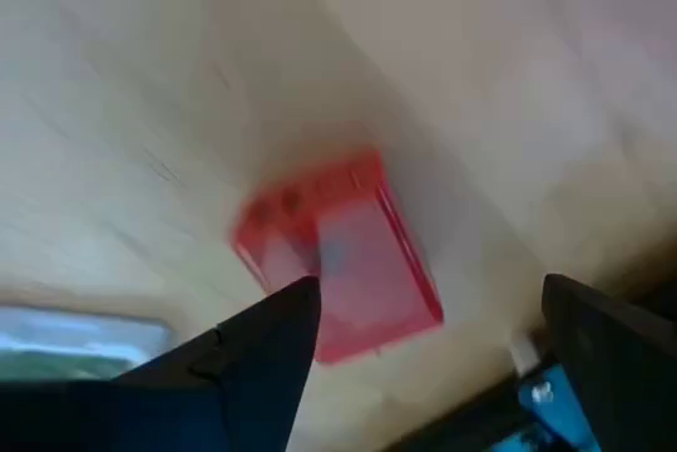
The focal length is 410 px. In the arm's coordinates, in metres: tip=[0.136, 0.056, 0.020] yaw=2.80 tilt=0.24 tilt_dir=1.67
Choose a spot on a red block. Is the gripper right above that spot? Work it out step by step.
Red block: pixel (319, 227)
Spot straight below the gripper: (419, 220)
Error right in the picture ≈ -0.031 m
Error up in the picture ≈ 0.013 m
Picture right, in the arm's axes = (cos(yaw), sin(yaw)) = (cos(2.80), sin(2.80)) = (-0.942, 0.335)
Picture up, in the arm's axes = (-sin(yaw), cos(yaw)) = (-0.335, -0.942)
Move = error right × picture right + error up × picture up = -0.031 × (-0.942, 0.335) + 0.013 × (-0.335, -0.942) = (0.025, -0.023) m
Target = tip + move = (0.136, 0.056) + (0.025, -0.023) = (0.161, 0.033) m
Distance to move = √(0.025² + (-0.023)²) = 0.034 m
Lined up (within 0.02 m)? 0.034 ≥ 0.02, so no
